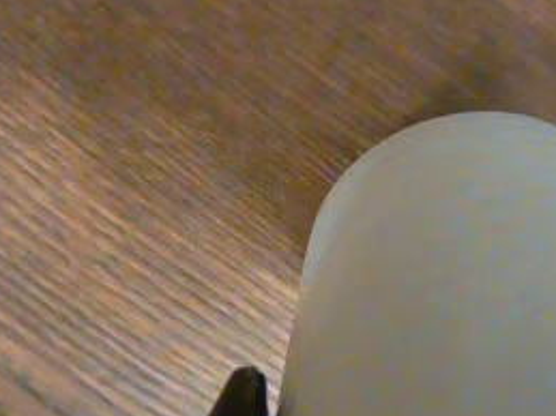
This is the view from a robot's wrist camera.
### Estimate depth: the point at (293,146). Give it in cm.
13.7

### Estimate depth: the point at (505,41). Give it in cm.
14.3

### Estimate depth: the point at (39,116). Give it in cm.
12.8

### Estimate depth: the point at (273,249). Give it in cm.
13.9

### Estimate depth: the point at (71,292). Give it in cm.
13.3

